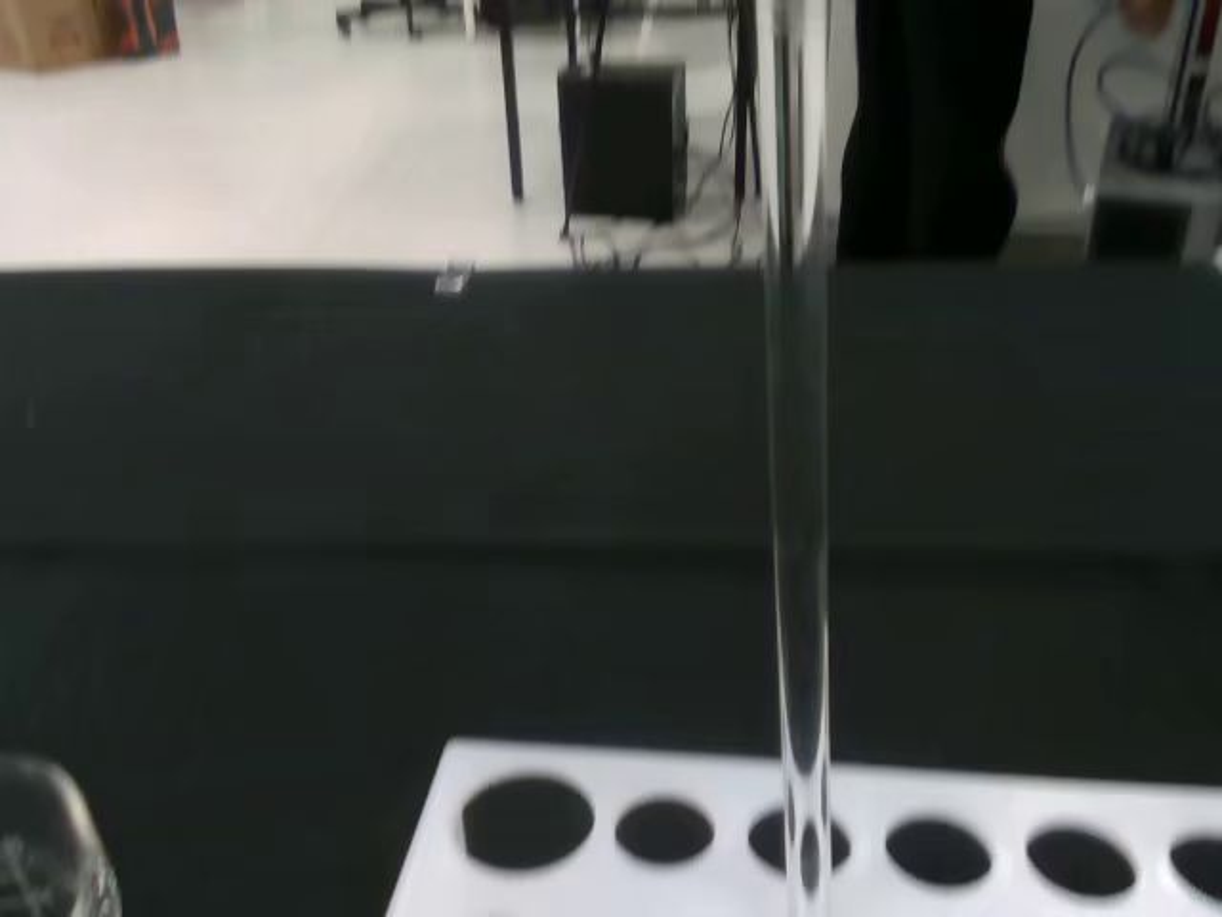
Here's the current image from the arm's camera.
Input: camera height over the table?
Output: Approx. 28.3 centimeters
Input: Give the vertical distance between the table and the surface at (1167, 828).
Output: Approx. 8.7 centimeters
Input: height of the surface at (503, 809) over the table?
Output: Approx. 8.6 centimeters
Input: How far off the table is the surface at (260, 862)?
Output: Approx. 0.0 centimeters
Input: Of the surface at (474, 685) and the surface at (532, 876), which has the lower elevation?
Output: The surface at (474, 685)
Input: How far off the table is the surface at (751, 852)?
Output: Approx. 8.8 centimeters
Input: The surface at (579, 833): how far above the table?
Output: Approx. 8.5 centimeters
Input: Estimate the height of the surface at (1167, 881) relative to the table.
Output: Approx. 8.7 centimeters
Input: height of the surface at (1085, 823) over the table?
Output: Approx. 8.7 centimeters
